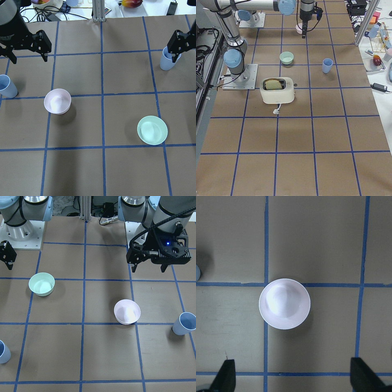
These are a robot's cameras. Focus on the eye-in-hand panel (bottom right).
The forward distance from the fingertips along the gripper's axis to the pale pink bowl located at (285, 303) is 0.315 meters.
